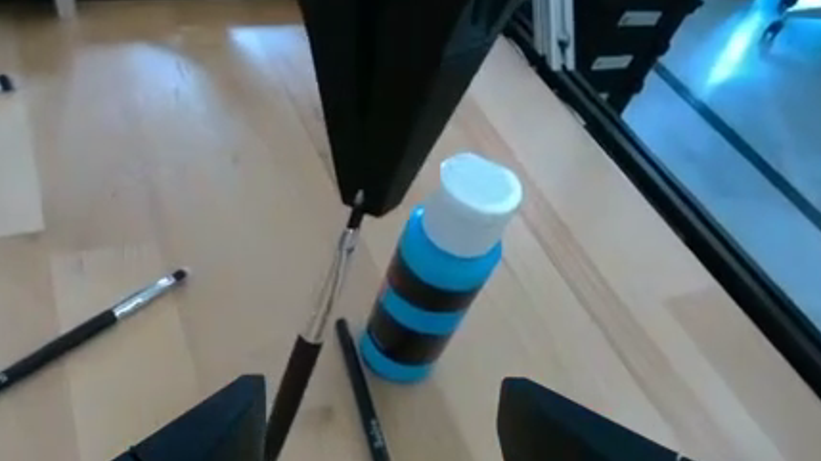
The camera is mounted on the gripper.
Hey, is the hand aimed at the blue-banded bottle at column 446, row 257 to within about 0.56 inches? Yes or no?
no
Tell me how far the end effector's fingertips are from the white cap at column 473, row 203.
approximately 9.5 centimeters
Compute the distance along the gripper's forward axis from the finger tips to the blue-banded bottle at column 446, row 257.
approximately 9.7 centimeters
